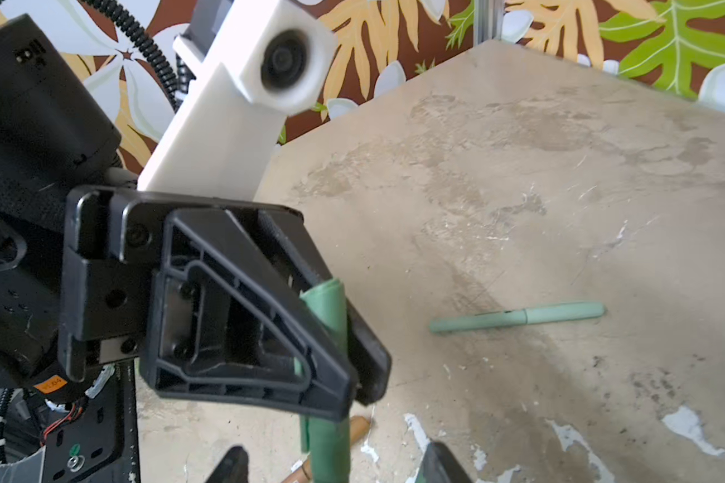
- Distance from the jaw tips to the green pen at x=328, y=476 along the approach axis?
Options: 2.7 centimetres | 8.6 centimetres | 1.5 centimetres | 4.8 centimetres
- 1.5 centimetres
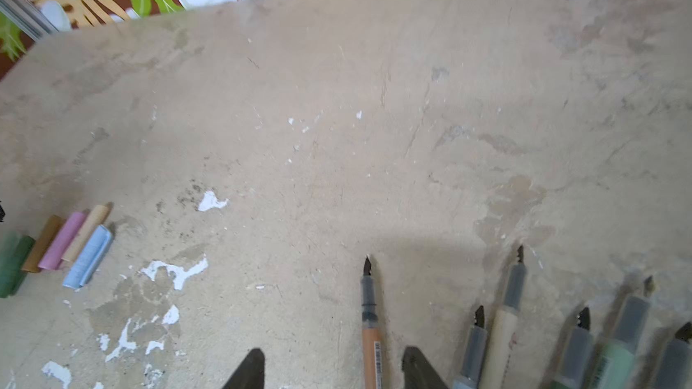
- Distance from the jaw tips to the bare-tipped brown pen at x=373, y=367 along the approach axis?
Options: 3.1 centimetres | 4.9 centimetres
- 4.9 centimetres
